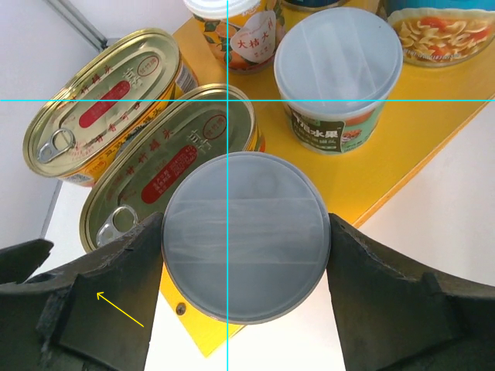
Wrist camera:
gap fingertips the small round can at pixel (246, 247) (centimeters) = 2
